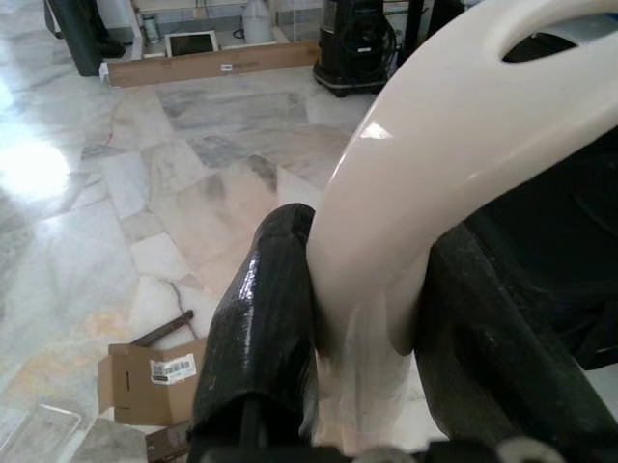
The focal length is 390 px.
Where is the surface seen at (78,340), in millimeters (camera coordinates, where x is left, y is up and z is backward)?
(515, -258, -869)

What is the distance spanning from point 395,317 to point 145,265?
1051 mm

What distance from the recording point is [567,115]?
74 millimetres

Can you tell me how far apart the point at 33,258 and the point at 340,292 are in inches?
48.13

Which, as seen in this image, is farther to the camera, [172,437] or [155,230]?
[155,230]

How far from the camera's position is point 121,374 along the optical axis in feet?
2.35

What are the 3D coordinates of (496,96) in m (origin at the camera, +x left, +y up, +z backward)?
(-0.041, 0.028, -0.084)

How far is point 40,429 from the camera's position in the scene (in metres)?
0.74

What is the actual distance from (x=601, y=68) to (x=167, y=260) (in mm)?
1057

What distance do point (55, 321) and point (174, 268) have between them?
0.28 metres

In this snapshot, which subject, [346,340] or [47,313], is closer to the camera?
[346,340]

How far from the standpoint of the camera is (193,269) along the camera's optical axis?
3.313 feet

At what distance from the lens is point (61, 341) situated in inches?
34.10

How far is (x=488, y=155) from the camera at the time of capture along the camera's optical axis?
8.5 cm

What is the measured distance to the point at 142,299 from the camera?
94.4cm

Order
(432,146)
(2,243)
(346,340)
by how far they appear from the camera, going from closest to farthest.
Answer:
(346,340) < (432,146) < (2,243)

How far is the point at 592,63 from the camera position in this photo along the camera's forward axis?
0.07 m

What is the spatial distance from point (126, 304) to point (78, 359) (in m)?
0.15

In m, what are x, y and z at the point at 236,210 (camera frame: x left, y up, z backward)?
(0.220, 0.042, -1.172)

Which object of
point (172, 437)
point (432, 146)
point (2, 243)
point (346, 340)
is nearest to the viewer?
point (346, 340)

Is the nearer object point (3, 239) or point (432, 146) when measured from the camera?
point (432, 146)

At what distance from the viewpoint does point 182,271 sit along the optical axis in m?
1.00
